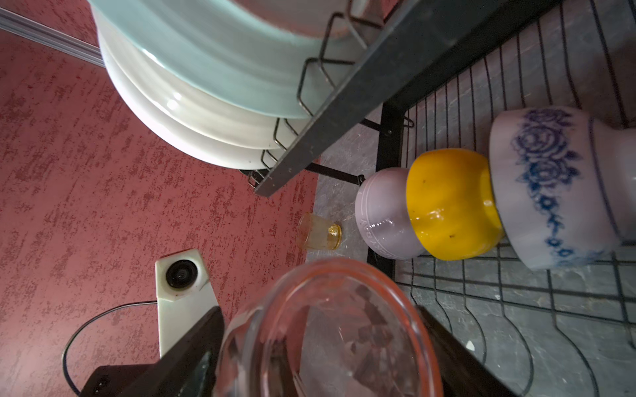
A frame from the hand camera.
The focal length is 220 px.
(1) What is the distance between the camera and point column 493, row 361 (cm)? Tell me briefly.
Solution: Approximately 22.0 cm.
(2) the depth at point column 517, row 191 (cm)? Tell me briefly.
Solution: Around 13.7 cm.
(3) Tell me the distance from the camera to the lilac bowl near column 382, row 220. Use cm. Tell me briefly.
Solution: Depth: 25.5 cm.
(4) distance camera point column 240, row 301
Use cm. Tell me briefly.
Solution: Estimated at 66.0 cm.
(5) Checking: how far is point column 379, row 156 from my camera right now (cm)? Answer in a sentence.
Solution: That's 36.3 cm.
